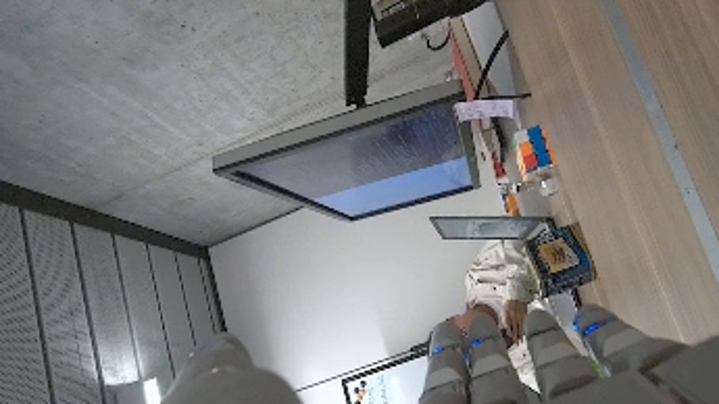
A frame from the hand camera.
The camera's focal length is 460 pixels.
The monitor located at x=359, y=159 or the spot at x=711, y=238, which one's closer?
the spot at x=711, y=238
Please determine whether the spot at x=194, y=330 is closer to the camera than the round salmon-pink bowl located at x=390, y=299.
There isn't a round salmon-pink bowl in this view.
